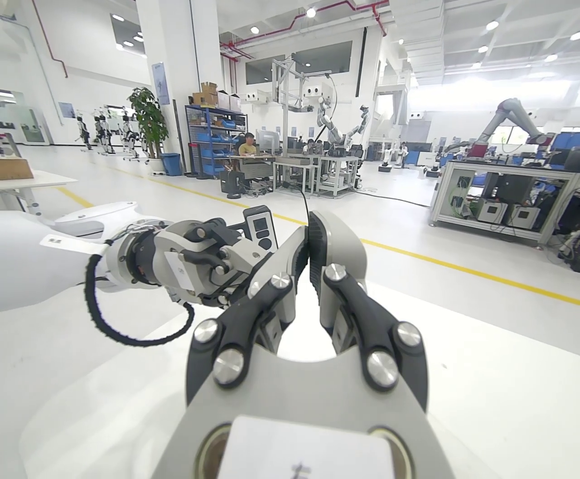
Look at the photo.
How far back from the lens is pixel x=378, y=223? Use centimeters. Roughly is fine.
Roughly 295 cm.
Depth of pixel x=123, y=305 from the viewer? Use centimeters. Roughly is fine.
Roughly 130 cm.
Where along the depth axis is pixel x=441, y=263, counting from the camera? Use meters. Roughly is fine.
Roughly 2.01 m.
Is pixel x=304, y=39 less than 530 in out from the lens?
Yes.
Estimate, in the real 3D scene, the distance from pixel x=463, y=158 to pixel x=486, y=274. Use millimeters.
Roughly 1664 mm.
